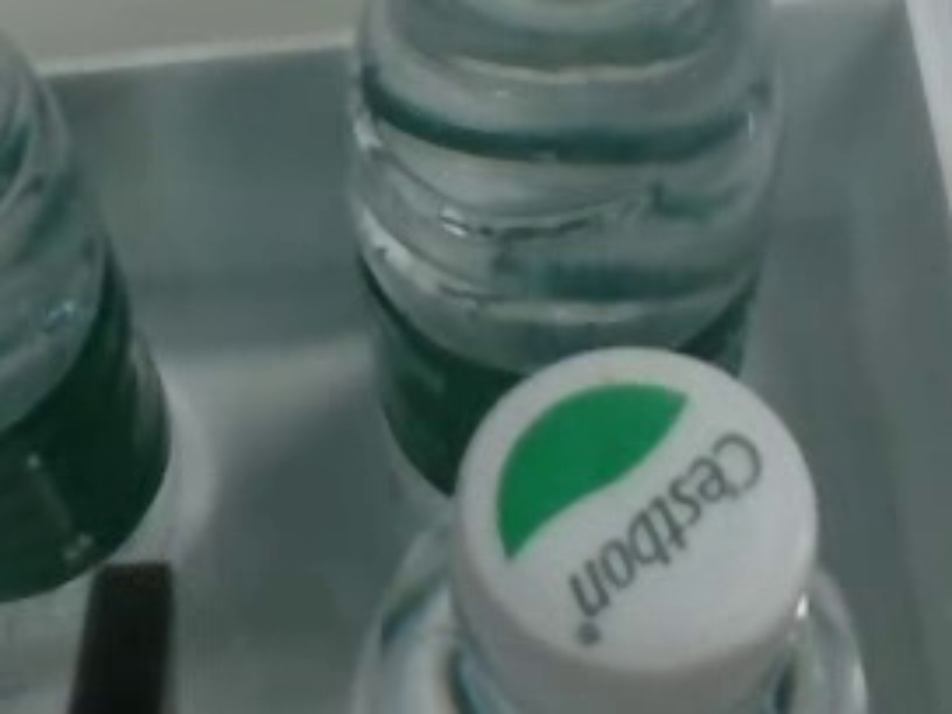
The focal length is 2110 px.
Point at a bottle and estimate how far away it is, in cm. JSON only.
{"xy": [565, 103], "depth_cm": 25.4}
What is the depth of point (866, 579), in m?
0.370
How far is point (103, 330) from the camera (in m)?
0.312
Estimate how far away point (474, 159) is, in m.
0.265
